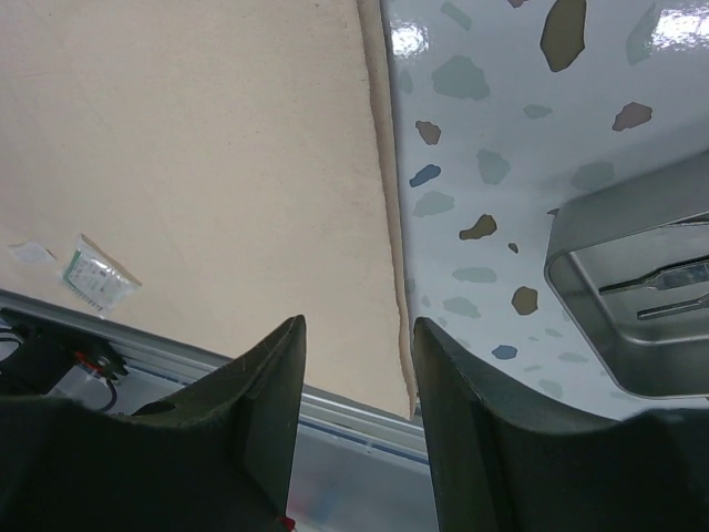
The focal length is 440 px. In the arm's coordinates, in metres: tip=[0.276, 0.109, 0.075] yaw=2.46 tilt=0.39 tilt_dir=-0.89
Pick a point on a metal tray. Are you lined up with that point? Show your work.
Metal tray: pixel (638, 226)
Where the gripper would land: (417, 210)
Offset right in the image ~ 0.074 m
Offset up in the image ~ 0.037 m (measured in the arm's xy plane; from this camera angle, the point appears below the landing spot)
Image right, in the arm's axes = (cos(yaw), sin(yaw)) = (cos(2.46), sin(2.46)) = (-0.777, 0.630)
Image up, in the arm's axes = (-sin(yaw), cos(yaw)) = (-0.630, -0.777)
Move = offset right * image right + offset up * image up = 0.074 * (-0.777, 0.630) + 0.037 * (-0.630, -0.777) = (-0.081, 0.018) m
New position = tip + move = (0.276, 0.109) + (-0.081, 0.018) = (0.195, 0.127) m
Length of the move = sqrt((-0.081)**2 + 0.018**2) = 0.083 m
Lined up (within 0.02 m)? 0.083 >= 0.02, so no
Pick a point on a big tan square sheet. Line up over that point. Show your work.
Big tan square sheet: pixel (197, 135)
Where the gripper would land: (417, 210)
Offset right in the image ~ -0.108 m
Offset up in the image ~ 0.018 m
Image right, in the arm's axes = (cos(yaw), sin(yaw)) = (cos(2.46), sin(2.46)) = (-0.777, 0.630)
Image up, in the arm's axes = (-sin(yaw), cos(yaw)) = (-0.630, -0.777)
Move = offset right * image right + offset up * image up = -0.108 * (-0.777, 0.630) + 0.018 * (-0.630, -0.777) = (0.073, -0.082) m
New position = tip + move = (0.276, 0.109) + (0.073, -0.082) = (0.349, 0.027) m
Length of the move = sqrt(0.073**2 + (-0.082)**2) = 0.110 m
Lined up before moving (within 0.02 m)? 0.110 >= 0.02, so no
